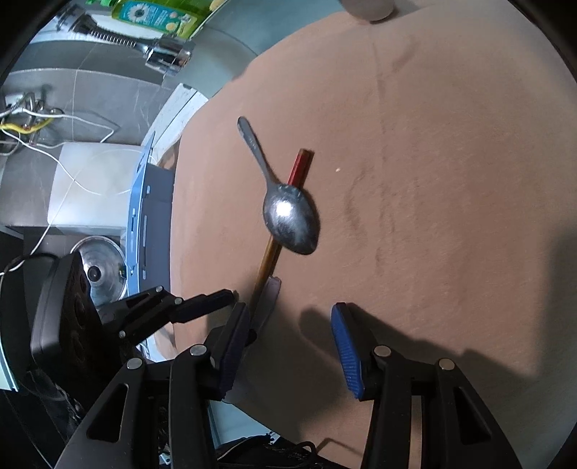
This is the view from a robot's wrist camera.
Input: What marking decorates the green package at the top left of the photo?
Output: A white flower
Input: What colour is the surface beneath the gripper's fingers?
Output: It is a tan or light brown surface.
Input: Calculate the distance from the spot near (144, 216) to the metal spoon near (290, 216). No need to be exact.
Output: I get 29 cm.
Input: From where this photo was taken, how far away is the spot near (144, 216)? No need to be exact.
Output: Close to 30 cm.
Input: I want to know how far the metal spoon near (290, 216) is from the camera. No need to be exact.
Output: Somewhere near 13 cm.
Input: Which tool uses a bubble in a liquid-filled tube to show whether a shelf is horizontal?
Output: A spirit level does this.
Input: If I drew a straight line from the spot at (105, 300) to the spot at (417, 368), how long would it be? No need to be exact.
Output: They're about 98 cm apart.
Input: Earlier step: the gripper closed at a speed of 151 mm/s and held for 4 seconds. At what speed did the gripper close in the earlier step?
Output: The gripper closed at 151 mm/s.
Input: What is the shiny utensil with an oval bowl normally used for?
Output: It is normally used for eating, stirring or scooping food.
